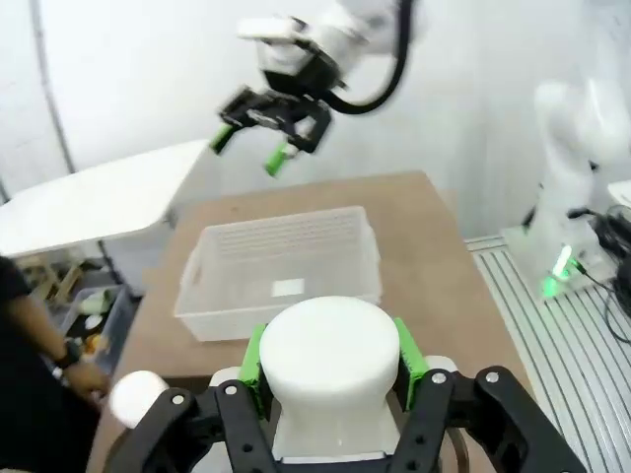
How much extra depth does the surface at 428,135 have over the surface at 593,114?
[A] 202.6 cm
[B] 97.0 cm
=> [B] 97.0 cm
How much extra depth does the surface at 184,19 have over the surface at 310,83?
[A] 17.3 cm
[B] 70.1 cm
[C] 34.8 cm
=> [B] 70.1 cm
How much extra depth does the surface at 36,130 have over the surface at 148,38?
[A] 14.1 cm
[B] 21.5 cm
[C] 9.3 cm
=> [B] 21.5 cm
What depth does the camera see the surface at 60,381 at?
[A] 91.2 cm
[B] 48.8 cm
[C] 26.1 cm
=> [B] 48.8 cm
Now find how far the surface at 184,19 is from the surface at 60,381.
[A] 1075.5 cm
[B] 255.3 cm
[C] 124.4 cm
[D] 524.0 cm
=> [C] 124.4 cm
